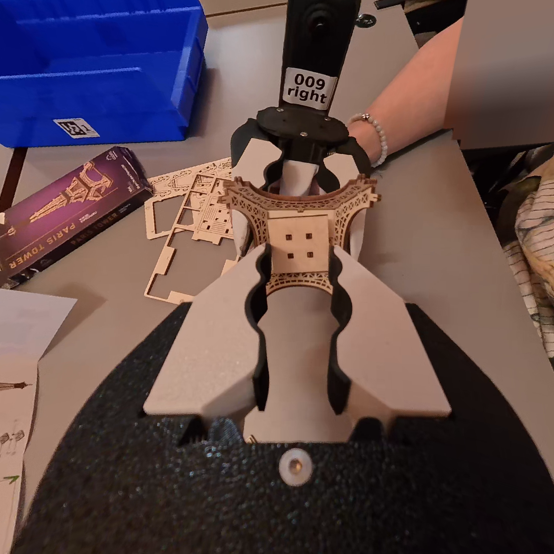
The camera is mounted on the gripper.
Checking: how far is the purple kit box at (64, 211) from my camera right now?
Roughly 35.5 cm.
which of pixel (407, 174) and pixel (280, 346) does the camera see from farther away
Pixel (407, 174).
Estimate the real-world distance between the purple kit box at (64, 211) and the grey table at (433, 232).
Roughly 43.2 cm.
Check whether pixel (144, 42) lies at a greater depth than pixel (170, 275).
Yes.
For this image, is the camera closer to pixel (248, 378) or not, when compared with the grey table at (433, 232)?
Yes.
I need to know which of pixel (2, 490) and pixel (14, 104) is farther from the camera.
Pixel (14, 104).
